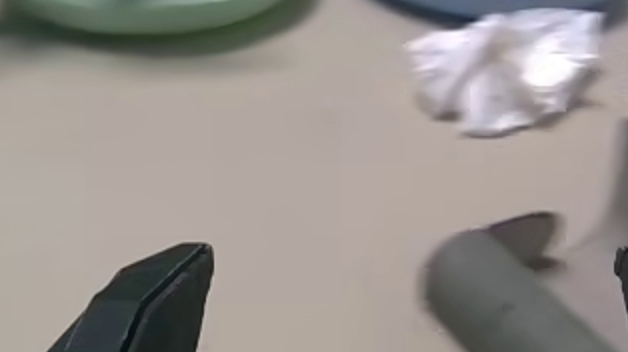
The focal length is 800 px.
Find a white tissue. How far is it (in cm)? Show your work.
Location: (509, 73)
Endpoints: (499, 15), (527, 126)
Span in pixels = sqrt((527 - 499)^2 + (126 - 15)^2) = 114 px
Physical span: about 5.3 cm
Distance from the camera = focal length * physical span / span in pixels = 800 * 5.3 / 114 = 37.2 cm
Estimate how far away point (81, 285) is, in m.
0.255
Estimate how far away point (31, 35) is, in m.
0.400
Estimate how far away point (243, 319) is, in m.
0.249
